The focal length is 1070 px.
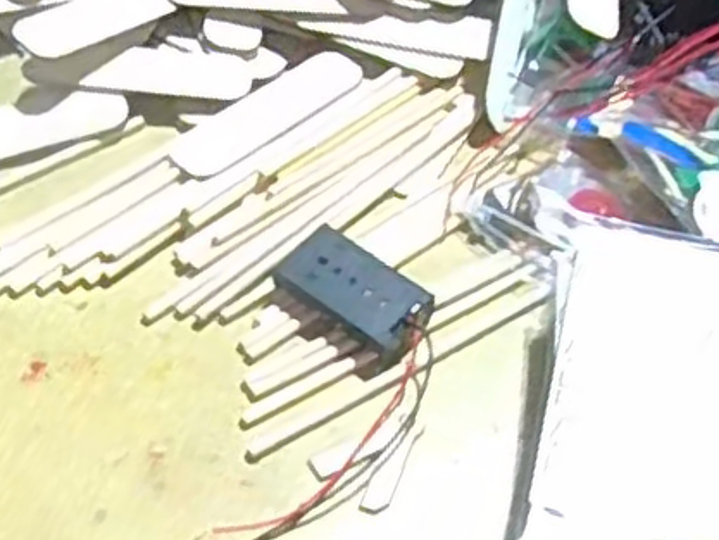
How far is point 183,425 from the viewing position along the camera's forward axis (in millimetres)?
392

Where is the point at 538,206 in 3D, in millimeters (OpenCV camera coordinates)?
(75, -27, 450)

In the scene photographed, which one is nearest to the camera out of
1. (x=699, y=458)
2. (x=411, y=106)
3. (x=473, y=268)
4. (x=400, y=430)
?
(x=699, y=458)

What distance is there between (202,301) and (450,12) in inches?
7.87

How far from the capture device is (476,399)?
0.41 m

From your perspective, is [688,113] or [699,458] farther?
[688,113]

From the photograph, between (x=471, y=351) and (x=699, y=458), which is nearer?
(x=699, y=458)

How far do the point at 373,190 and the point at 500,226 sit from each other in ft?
0.19

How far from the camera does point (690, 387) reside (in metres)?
0.37

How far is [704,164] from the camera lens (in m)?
0.45

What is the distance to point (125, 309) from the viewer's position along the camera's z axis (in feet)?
1.40

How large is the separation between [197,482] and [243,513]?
0.02 m

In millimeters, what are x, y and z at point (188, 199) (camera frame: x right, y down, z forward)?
(-73, -30, 459)

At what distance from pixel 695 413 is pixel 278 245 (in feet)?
0.59

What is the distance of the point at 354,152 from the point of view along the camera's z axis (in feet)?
1.58

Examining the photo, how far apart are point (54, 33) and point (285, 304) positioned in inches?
6.96

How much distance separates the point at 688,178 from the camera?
1.472 feet

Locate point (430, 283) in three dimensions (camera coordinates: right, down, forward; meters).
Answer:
(0.029, 0.006, 0.443)

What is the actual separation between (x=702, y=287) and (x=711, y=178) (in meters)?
0.06

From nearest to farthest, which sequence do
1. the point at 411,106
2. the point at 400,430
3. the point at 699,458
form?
the point at 699,458, the point at 400,430, the point at 411,106

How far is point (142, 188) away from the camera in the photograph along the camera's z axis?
46.3 centimetres

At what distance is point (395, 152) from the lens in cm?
48.7

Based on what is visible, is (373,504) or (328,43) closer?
(373,504)
